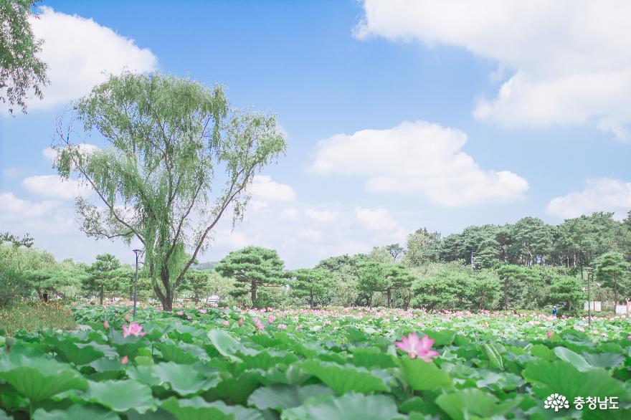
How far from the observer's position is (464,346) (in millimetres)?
2457

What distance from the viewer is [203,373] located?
4.59ft

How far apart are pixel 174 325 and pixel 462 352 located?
1.64 meters

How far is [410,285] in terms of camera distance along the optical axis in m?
26.2

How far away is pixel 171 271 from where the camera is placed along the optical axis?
13727mm

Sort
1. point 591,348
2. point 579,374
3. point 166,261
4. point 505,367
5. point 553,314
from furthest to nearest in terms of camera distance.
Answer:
1. point 553,314
2. point 166,261
3. point 591,348
4. point 505,367
5. point 579,374

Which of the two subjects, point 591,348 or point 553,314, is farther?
point 553,314

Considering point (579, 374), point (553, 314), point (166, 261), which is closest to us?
point (579, 374)

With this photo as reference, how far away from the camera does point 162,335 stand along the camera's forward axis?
96.3 inches

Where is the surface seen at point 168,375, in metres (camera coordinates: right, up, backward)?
(-0.42, -0.47, -1.29)

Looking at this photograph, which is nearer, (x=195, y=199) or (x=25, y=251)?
(x=195, y=199)

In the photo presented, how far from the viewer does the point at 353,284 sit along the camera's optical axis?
31.1m

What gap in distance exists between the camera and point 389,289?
1040 inches

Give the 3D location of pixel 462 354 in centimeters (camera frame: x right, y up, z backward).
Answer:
(75, -73, -229)

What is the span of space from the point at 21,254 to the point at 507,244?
52.1 meters

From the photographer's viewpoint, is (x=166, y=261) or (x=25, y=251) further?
(x=25, y=251)

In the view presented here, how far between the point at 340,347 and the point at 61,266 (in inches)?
1312

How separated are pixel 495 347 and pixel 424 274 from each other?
37.5 metres

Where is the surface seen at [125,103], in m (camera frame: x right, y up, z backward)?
(-5.79, 3.25, -13.80)

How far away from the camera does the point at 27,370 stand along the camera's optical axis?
1.07 meters

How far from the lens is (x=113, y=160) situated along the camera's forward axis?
12.5m

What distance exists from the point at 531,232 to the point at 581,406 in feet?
183

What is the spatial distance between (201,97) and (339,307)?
17.4 m
